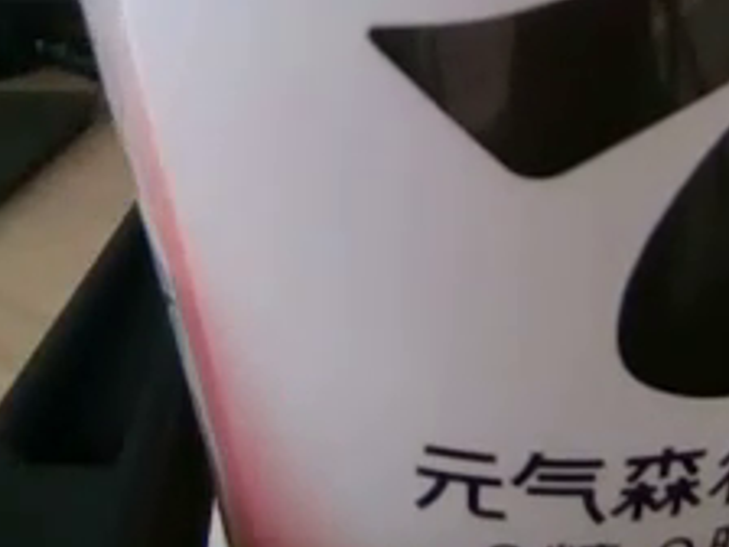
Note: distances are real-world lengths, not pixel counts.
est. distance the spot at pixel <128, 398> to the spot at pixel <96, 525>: 1.4 centimeters.
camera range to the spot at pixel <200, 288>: 6.9 centimeters.
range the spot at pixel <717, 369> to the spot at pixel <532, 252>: 1.5 centimeters.
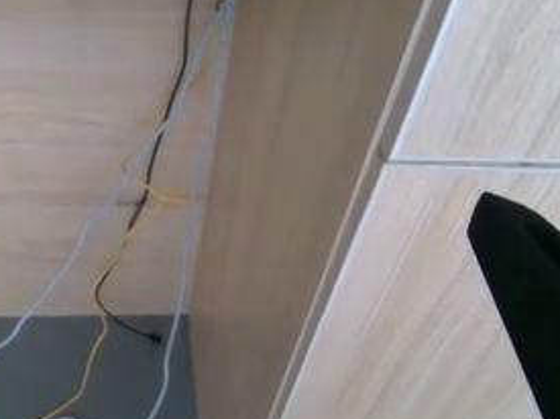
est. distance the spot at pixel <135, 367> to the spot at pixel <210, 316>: 24.6 centimeters.
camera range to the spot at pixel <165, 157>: 99.0 centimeters.
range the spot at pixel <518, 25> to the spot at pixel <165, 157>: 68.1 centimeters.
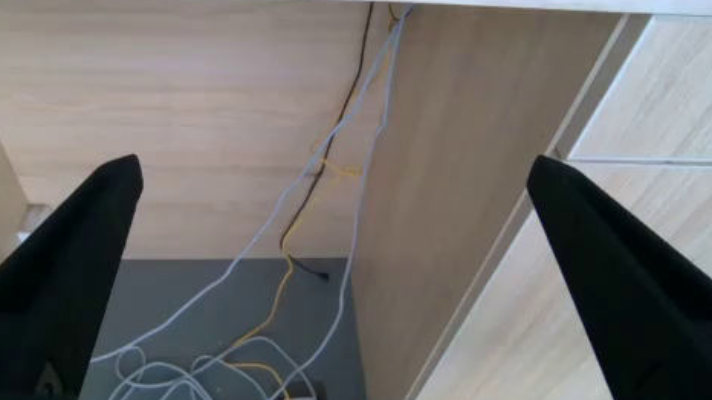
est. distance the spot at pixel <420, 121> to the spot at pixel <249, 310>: 63.1 centimeters.
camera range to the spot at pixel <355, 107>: 92.6 centimeters.
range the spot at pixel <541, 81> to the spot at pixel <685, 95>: 10.6 centimeters.
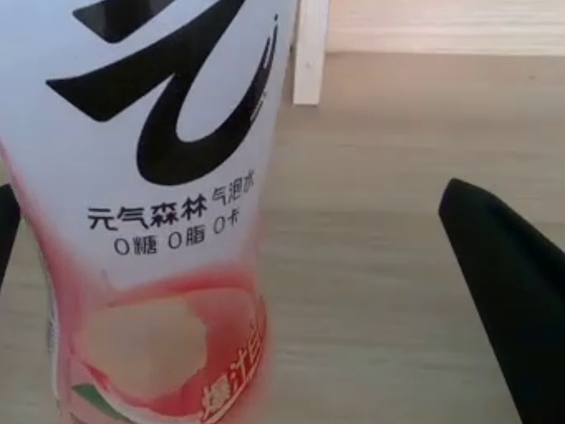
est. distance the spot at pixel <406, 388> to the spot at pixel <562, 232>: 12.5 centimeters.
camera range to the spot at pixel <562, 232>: 27.2 centimeters.
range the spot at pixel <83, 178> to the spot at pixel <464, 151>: 27.5 centimeters.
